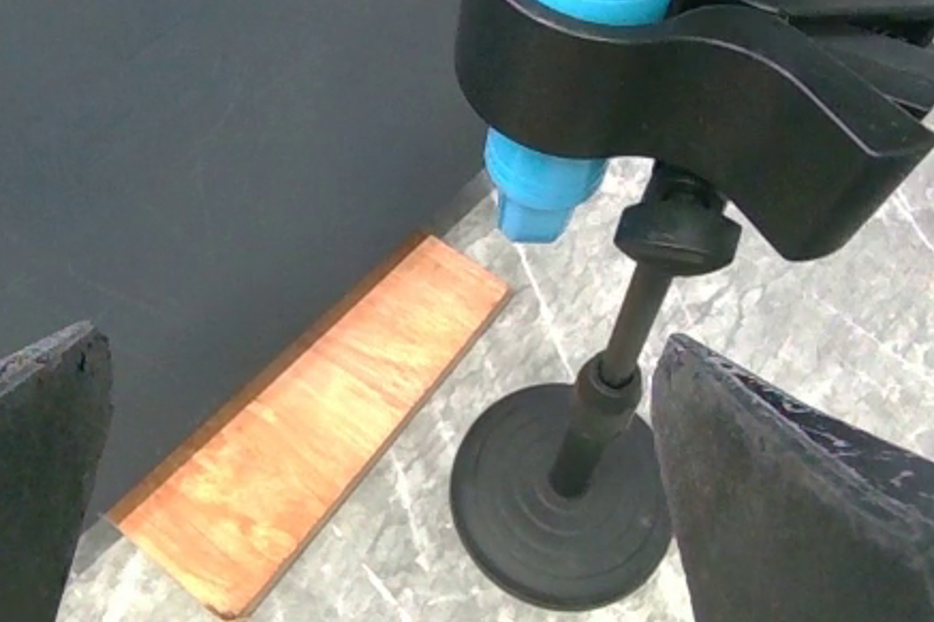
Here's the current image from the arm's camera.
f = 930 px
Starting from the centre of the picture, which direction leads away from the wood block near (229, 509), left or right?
Right.
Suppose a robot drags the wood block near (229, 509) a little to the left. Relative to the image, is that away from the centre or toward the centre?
Away from the centre.
